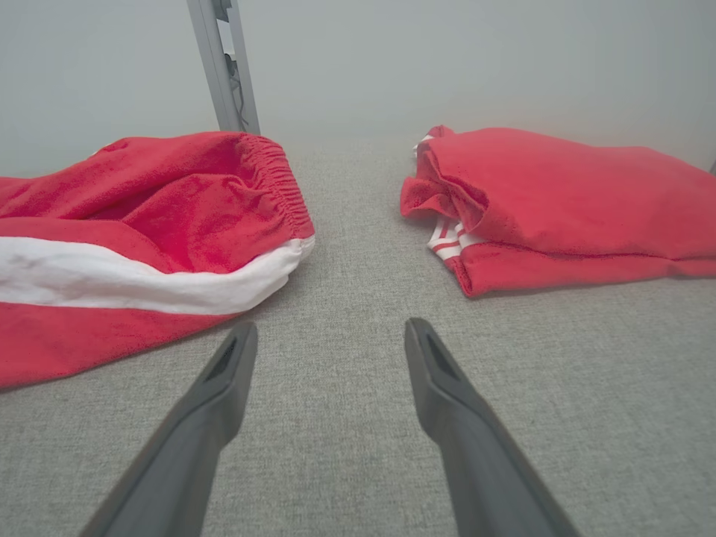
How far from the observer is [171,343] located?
0.165m

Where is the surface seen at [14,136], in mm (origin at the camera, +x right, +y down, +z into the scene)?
(-607, -236, 605)

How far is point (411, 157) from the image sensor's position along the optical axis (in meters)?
0.338

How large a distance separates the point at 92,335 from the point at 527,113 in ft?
2.497

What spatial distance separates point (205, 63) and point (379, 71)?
28.1 cm

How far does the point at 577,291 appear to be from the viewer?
0.199 meters

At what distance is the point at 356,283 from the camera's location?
0.649 feet

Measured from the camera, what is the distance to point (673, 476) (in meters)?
0.131

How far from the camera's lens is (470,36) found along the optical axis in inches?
24.44

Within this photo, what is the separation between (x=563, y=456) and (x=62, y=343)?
213 mm

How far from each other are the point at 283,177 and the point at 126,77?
58.3 cm

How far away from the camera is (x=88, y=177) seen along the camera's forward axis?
190 millimetres

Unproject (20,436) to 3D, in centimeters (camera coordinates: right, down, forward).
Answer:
(-13.8, 6.8, 13.1)

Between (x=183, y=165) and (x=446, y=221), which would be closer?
(x=183, y=165)

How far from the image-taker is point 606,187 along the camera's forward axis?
0.227 metres

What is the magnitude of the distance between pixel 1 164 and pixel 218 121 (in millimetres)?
420

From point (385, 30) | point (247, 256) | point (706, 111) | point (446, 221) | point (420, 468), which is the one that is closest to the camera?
point (420, 468)

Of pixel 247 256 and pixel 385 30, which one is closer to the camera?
pixel 247 256

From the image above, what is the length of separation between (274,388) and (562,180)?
0.203m

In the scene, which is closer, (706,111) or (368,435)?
(368,435)

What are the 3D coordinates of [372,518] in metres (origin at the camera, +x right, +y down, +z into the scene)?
(0.005, 0.085, 0.118)

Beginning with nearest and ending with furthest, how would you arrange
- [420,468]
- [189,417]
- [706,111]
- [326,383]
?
[189,417] → [420,468] → [326,383] → [706,111]

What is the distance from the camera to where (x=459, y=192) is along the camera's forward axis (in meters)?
0.218
